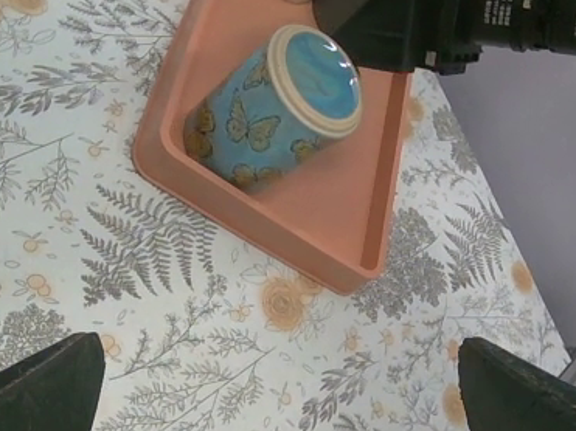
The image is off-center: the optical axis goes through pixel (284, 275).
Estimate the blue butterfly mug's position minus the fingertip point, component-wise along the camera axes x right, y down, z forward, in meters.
(0.006, -0.129, 0.236)
